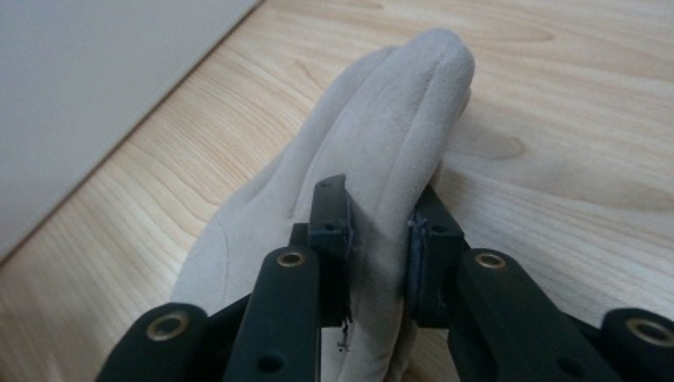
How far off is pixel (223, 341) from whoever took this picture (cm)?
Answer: 6.3 cm
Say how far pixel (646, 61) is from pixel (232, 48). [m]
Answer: 0.229 m
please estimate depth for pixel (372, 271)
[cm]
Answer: 8.7 cm
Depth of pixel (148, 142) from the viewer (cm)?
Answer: 22.0 cm
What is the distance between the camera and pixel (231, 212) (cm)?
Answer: 16.6 cm
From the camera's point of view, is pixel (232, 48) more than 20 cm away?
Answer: yep
